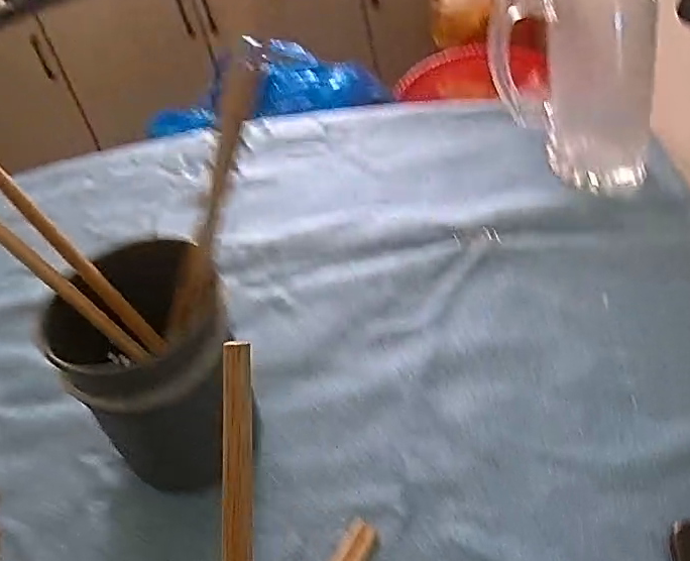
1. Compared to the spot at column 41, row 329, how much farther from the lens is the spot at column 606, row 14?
11.9 cm.
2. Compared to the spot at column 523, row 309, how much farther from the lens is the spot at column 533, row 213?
6.6 cm.
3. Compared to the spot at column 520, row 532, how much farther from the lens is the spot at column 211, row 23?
108.3 cm.
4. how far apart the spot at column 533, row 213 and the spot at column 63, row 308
30.8 cm.
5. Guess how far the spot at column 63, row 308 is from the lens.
25.4 cm.
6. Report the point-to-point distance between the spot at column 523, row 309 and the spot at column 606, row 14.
20.7 cm.
